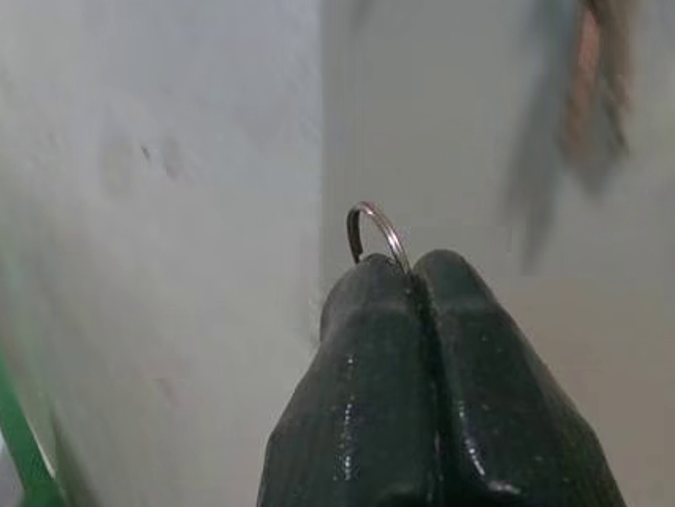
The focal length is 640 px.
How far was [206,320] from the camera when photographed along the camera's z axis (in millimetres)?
378

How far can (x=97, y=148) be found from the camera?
1.564 feet

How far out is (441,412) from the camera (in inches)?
2.58

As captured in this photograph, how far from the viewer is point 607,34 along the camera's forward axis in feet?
0.404

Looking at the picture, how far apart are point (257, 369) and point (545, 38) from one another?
0.782ft

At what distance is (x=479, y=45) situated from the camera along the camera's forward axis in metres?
0.153

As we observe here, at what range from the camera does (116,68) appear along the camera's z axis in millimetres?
397

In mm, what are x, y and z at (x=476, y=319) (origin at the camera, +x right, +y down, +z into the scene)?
(16, 8, 75)

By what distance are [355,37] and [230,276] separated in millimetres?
166

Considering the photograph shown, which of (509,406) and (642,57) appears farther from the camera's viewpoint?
(642,57)

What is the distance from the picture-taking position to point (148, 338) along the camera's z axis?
49.5 centimetres

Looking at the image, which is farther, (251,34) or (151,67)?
(151,67)

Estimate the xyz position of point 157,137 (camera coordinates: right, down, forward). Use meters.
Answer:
(-0.102, -0.066, 0.368)

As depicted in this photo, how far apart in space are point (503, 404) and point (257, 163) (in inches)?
8.71

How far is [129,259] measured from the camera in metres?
0.484

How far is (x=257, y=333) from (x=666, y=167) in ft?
0.756

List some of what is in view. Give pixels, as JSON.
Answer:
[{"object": "thin metal key ring", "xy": [381, 224]}]

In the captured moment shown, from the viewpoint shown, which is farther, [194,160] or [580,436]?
[194,160]
